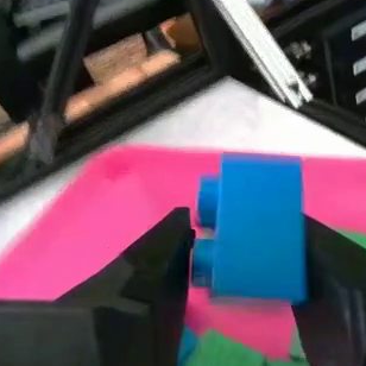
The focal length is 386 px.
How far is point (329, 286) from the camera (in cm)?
7.2
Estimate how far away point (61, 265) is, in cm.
22.3
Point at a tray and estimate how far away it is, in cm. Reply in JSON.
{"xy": [101, 217], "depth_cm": 24.7}
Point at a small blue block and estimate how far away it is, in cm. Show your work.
Position in the image: (262, 225)
Opposite edges: (250, 297), (258, 155)
Size in the image = sqrt((258 - 250)^2 + (297 - 155)^2) = 142 px
Real size ≈ 3.2 cm
Distance = focal length * real size / size in the image = 386 * 3.2 / 142 = 8.7 cm
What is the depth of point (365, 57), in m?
0.464
